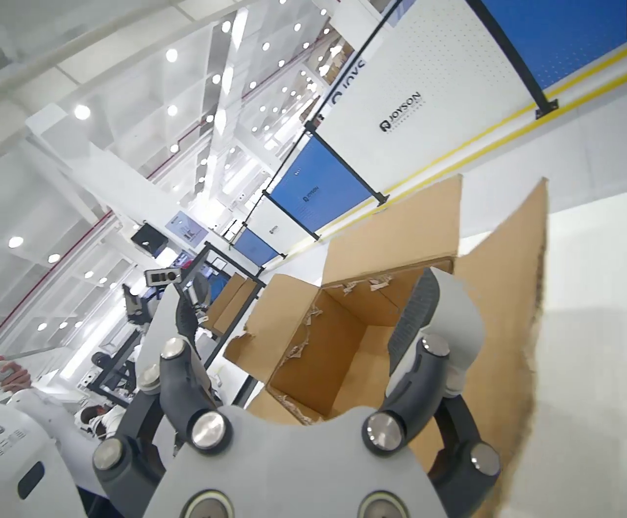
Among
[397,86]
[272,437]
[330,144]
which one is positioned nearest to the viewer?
[272,437]

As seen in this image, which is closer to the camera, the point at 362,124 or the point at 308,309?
the point at 308,309

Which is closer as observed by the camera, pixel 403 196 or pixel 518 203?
pixel 518 203

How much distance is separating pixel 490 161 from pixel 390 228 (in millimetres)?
1734

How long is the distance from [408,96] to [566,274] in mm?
2023

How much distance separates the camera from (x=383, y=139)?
215.0 cm

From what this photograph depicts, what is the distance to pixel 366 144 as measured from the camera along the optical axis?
2274mm

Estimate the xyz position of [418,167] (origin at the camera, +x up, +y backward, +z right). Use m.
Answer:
(0.923, -2.210, 1.074)

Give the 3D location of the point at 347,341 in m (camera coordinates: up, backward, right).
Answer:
(-0.172, -0.536, 0.092)

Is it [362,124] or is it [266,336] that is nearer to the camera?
[266,336]

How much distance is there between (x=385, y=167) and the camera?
2.38 m

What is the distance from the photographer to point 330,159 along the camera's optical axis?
256.7 centimetres

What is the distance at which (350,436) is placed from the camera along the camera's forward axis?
6.2 centimetres

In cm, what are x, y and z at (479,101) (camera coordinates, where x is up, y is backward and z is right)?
(116.3, -156.3, 124.0)

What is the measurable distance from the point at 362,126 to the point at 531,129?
125.5cm

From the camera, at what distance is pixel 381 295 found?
0.42m

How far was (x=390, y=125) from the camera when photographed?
2.02 m

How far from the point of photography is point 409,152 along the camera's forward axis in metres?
2.15

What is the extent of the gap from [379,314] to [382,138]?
2.16 metres

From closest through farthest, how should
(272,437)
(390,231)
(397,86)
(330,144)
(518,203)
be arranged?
(272,437) → (390,231) → (518,203) → (397,86) → (330,144)

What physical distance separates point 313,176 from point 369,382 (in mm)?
2717

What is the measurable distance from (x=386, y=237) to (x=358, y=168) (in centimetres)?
239.7

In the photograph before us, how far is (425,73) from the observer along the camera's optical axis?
1.59 m
